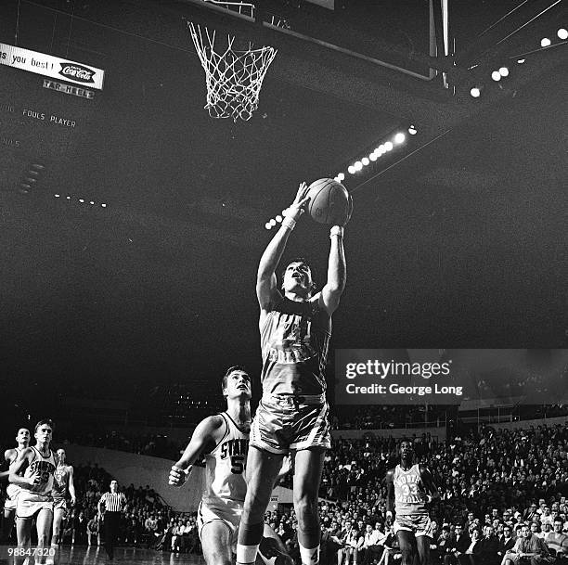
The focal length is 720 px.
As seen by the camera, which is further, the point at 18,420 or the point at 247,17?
the point at 18,420

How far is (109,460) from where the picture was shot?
2156cm

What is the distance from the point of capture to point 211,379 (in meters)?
20.4

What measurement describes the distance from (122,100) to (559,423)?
39.3ft

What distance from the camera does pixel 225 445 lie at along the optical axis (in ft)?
14.0

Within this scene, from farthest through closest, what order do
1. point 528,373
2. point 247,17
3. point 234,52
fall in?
point 528,373
point 234,52
point 247,17

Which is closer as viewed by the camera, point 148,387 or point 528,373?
point 528,373

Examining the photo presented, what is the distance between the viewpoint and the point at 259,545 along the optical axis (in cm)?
402

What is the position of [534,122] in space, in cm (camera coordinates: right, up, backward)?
(415, 265, -1202)

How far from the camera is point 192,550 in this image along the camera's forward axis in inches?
597

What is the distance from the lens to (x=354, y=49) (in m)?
8.23

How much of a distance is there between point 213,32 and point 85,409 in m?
15.2

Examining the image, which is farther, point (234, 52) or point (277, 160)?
point (277, 160)

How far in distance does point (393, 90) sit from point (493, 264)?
7803 mm

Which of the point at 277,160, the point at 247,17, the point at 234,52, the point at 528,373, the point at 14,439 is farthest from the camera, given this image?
the point at 14,439

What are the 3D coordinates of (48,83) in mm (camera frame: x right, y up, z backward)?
(-3402, 2885, -10477)

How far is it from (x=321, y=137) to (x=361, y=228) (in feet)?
14.0

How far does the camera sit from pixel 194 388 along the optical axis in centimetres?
2062

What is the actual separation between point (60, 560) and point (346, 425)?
11496mm

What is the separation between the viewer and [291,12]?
792 cm

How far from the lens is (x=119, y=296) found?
1934 cm

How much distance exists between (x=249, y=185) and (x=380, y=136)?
11.0ft

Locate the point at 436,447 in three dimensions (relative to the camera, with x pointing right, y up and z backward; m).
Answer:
(3.59, -3.88, -17.03)
